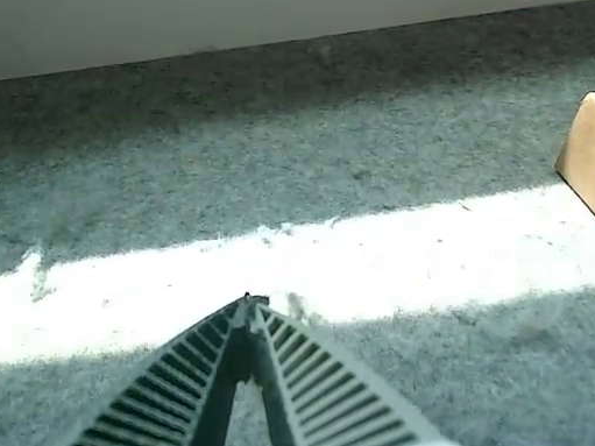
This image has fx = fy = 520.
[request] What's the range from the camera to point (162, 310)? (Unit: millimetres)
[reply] 249 mm
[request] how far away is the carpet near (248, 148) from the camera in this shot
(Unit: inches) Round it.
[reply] 13 in
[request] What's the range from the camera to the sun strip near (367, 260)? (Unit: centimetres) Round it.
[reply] 27 cm
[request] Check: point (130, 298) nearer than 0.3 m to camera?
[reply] yes
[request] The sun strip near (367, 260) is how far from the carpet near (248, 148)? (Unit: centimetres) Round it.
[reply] 12 cm
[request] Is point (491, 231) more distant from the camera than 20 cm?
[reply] yes
